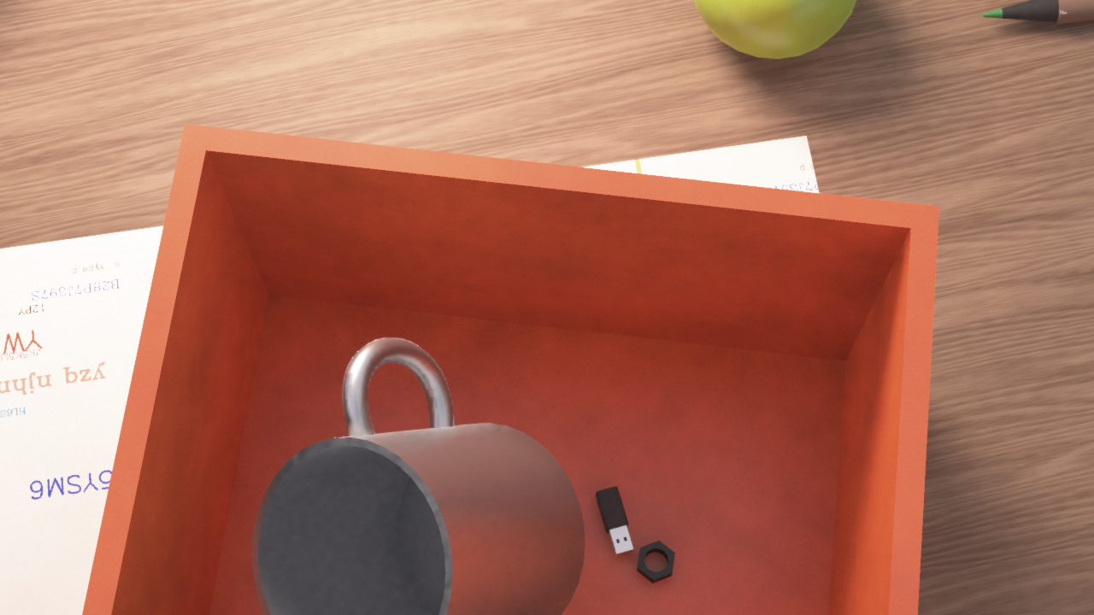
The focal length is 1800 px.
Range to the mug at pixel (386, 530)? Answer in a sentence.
The mug at pixel (386, 530) is at a depth of 74.9 cm.
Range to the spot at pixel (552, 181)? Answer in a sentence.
The spot at pixel (552, 181) is at a depth of 70.9 cm.
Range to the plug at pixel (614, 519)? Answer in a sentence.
The plug at pixel (614, 519) is at a depth of 82.1 cm.
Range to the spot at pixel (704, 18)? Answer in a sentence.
The spot at pixel (704, 18) is at a depth of 88.6 cm.
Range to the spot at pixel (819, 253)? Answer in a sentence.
The spot at pixel (819, 253) is at a depth of 73.7 cm.
